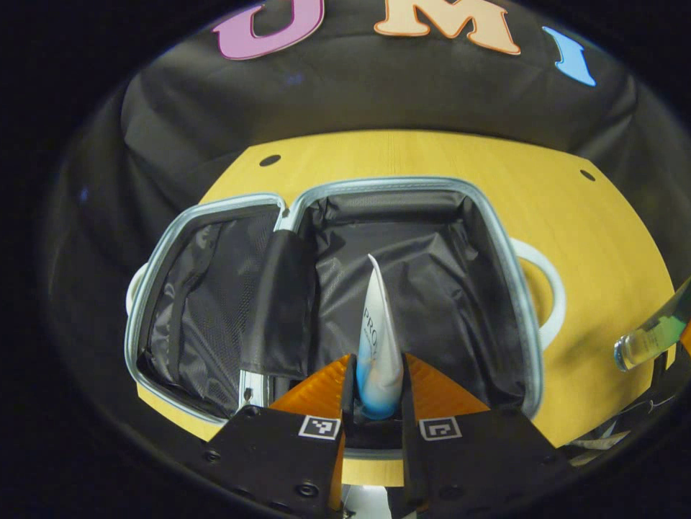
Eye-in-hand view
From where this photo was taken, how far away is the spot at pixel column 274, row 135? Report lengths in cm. 52.7
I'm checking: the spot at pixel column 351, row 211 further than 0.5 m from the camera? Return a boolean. False
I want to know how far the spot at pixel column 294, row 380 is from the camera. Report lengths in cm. 17.6
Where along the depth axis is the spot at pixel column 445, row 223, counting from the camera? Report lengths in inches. 10.6
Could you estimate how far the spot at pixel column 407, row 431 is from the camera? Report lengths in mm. 57
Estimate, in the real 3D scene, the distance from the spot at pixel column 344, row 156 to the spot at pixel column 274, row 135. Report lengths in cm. 25.3
